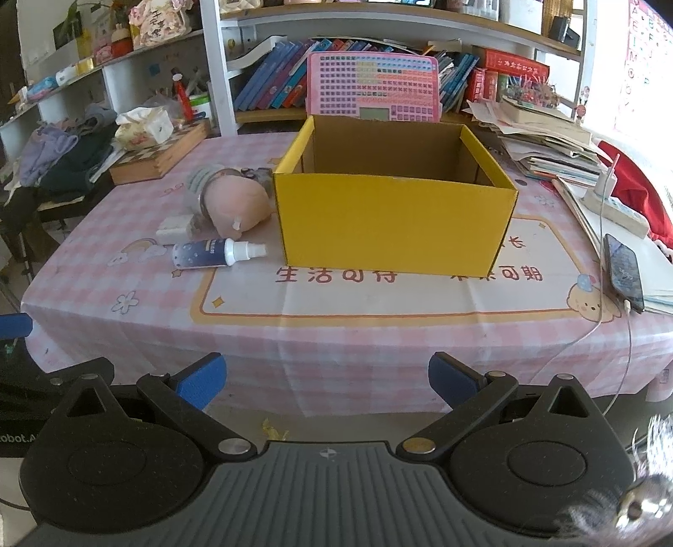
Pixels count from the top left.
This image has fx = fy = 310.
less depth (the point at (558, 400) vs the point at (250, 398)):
The point at (558, 400).
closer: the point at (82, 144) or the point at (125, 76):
The point at (82, 144).
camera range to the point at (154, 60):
0.794 m.
